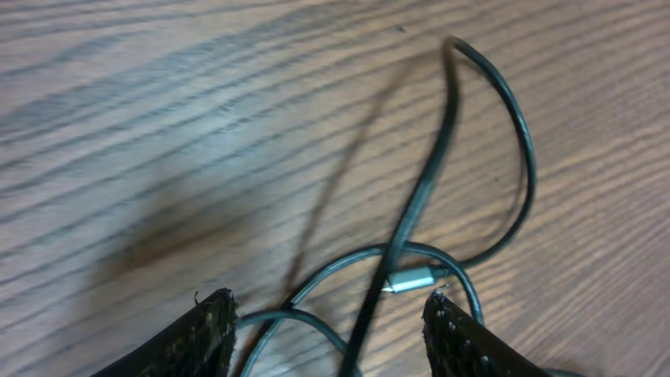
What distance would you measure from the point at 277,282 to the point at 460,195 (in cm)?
10.7

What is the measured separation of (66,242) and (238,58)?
0.096 m

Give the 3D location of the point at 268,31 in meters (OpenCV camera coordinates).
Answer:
(-0.030, -0.070, 0.151)

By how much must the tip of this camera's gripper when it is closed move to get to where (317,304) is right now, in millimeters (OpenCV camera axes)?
(-7, 18, 58)

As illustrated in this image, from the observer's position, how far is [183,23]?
0.138 metres

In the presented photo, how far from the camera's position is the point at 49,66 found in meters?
0.121

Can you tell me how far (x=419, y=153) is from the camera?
0.583ft

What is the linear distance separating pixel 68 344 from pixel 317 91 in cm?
13.8

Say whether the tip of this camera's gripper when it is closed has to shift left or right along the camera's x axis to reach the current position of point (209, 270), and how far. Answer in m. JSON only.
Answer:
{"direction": "left", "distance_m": 0.050}

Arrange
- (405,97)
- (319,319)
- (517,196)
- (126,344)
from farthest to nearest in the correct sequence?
(517,196) → (405,97) → (319,319) → (126,344)

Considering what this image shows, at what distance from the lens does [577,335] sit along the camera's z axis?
21.5 centimetres

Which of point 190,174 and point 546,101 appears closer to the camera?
point 190,174

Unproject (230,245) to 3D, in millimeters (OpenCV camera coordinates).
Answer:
(-44, 23, 141)

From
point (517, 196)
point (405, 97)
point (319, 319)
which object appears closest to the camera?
point (319, 319)

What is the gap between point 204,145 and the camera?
13.9 cm

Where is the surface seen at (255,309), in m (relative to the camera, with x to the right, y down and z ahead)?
(-0.034, 0.051, 0.144)

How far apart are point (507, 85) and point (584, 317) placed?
0.519ft

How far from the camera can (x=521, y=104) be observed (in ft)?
0.678

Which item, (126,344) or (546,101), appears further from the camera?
(546,101)

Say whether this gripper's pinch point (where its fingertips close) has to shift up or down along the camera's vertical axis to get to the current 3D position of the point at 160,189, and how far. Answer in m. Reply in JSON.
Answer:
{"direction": "up", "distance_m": 0.034}

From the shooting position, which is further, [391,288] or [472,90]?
[472,90]

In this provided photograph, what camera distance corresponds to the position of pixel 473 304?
183 mm

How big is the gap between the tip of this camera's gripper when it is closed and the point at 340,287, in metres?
0.064

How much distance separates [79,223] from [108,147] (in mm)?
30

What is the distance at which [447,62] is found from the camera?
0.615 feet

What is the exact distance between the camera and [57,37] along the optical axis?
122 mm

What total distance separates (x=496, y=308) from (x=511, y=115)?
113 mm
